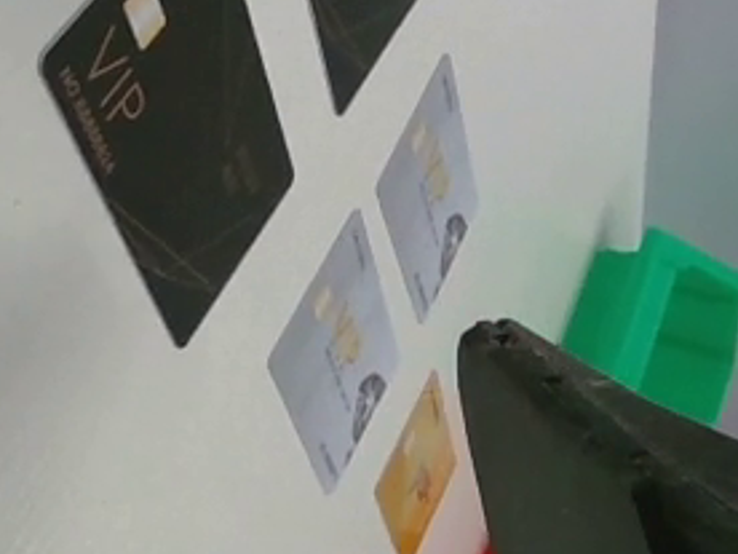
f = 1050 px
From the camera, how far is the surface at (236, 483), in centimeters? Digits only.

27.2

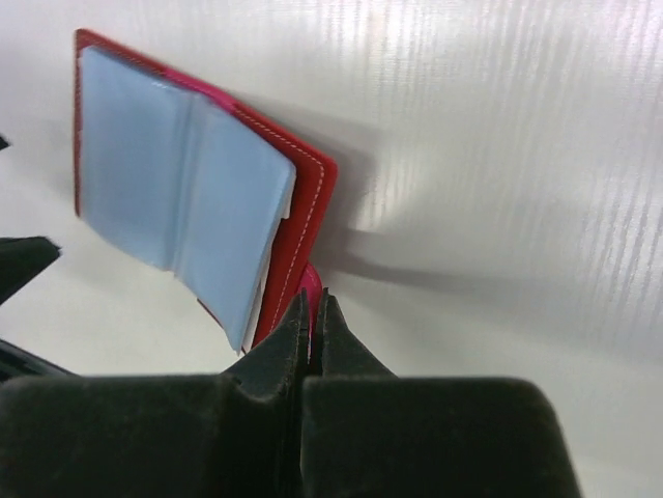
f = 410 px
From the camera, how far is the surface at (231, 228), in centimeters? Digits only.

17.6

